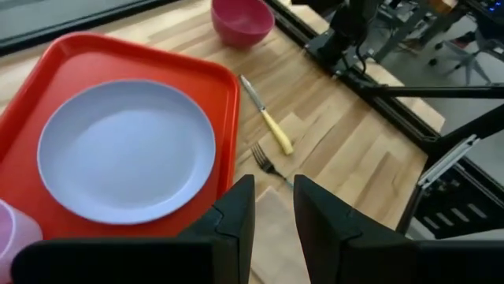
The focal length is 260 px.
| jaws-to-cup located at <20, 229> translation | 26 centimeters to the left; 13 centimeters down; 13 centimeters forward |
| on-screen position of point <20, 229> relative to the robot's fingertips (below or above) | below |
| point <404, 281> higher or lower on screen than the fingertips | lower |
